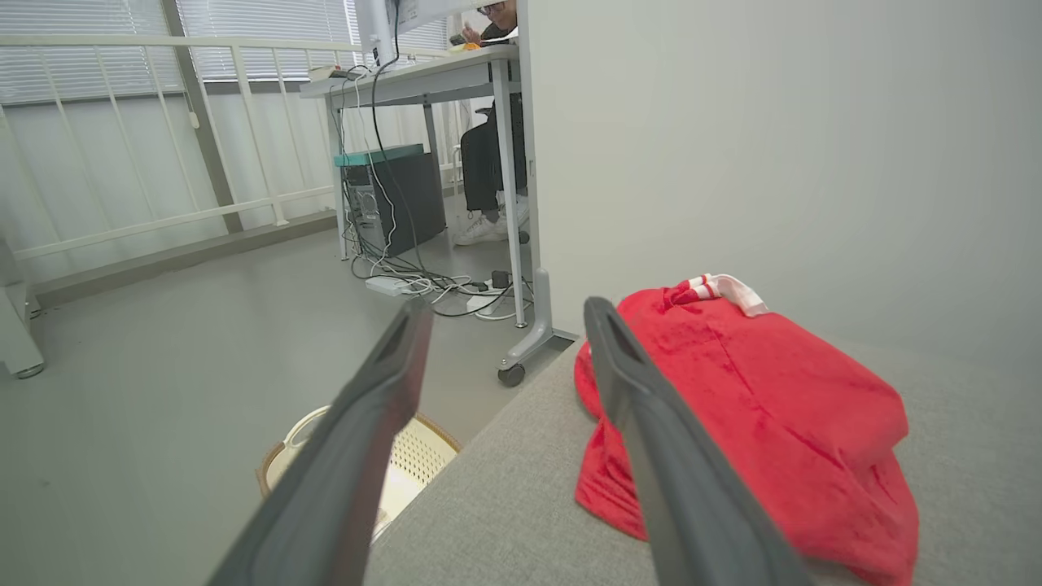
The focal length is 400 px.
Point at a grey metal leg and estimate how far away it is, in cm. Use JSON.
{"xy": [501, 66], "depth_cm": 97.9}
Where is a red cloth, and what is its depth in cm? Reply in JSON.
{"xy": [801, 416], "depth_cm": 24.2}
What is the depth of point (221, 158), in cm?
228.6
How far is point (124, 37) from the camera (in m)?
1.799
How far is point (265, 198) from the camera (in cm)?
249.5
